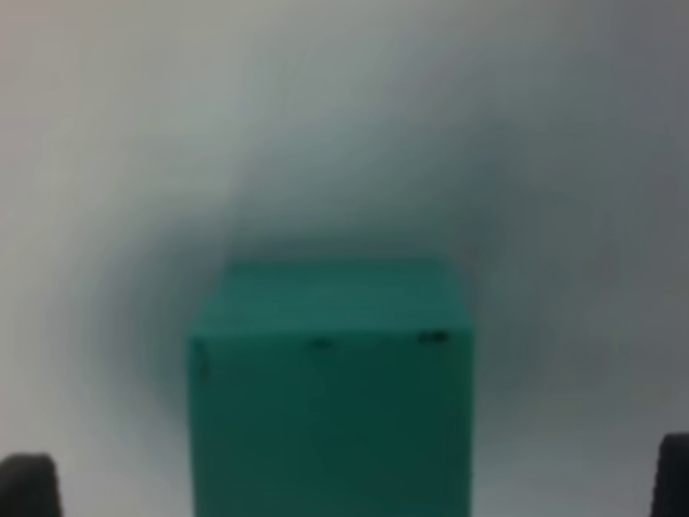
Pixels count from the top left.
camera-to-teal cube @ (332,419) distance ... 0.11 m
